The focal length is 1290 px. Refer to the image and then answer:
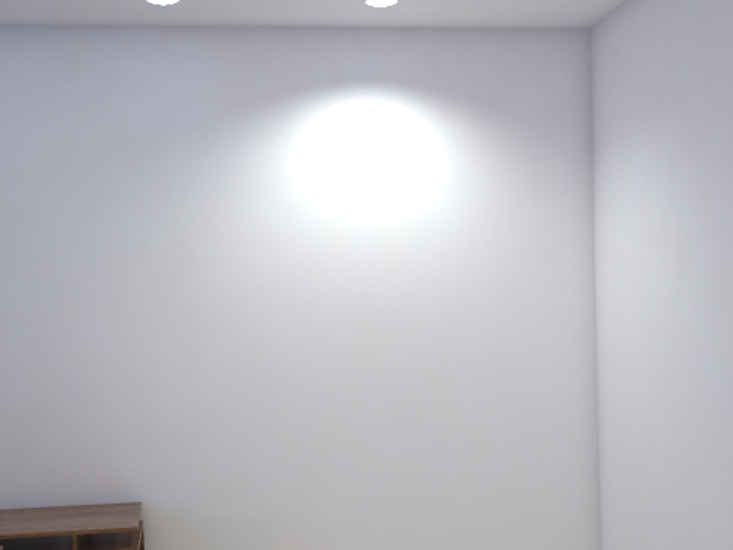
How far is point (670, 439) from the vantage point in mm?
4725

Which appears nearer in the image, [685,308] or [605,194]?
[685,308]

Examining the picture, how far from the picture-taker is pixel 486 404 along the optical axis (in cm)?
548

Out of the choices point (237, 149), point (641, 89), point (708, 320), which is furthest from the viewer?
point (237, 149)

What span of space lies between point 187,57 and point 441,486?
204 cm

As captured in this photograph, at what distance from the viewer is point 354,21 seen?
211 inches

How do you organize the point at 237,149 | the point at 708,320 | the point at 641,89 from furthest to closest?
1. the point at 237,149
2. the point at 641,89
3. the point at 708,320

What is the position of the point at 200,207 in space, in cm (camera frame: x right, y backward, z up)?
(-67, -535, 27)

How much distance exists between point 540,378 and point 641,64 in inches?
53.6

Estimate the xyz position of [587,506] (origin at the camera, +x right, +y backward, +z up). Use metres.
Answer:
(0.96, -5.53, -1.00)

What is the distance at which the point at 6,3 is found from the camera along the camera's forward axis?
4.95 m

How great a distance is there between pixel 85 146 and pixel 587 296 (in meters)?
2.17

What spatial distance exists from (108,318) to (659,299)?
2179 mm

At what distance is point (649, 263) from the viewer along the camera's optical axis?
4946 mm

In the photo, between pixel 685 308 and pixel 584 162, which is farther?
pixel 584 162

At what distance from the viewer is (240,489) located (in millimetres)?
5311

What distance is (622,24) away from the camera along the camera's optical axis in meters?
5.23

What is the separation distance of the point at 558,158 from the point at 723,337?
5.02ft

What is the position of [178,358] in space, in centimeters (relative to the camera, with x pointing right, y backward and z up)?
(-77, -530, -34)

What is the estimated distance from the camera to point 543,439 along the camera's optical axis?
18.1ft

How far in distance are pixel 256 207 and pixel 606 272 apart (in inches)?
58.1

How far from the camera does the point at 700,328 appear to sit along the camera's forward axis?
176 inches
